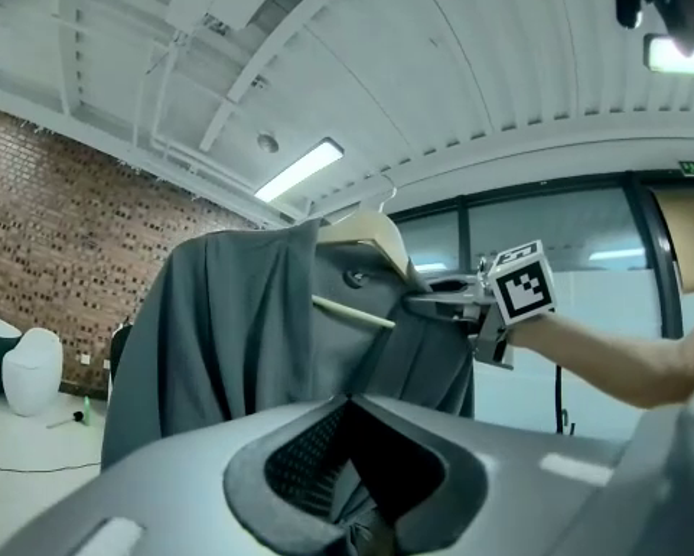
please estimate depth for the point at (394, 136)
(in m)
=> 1.77
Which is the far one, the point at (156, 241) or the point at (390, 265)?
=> point at (156, 241)
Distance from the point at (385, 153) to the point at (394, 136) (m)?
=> 0.23
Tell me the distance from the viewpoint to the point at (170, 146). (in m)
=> 1.69
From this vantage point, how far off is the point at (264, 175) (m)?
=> 2.49
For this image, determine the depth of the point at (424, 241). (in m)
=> 2.23
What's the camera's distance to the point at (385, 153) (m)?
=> 2.00
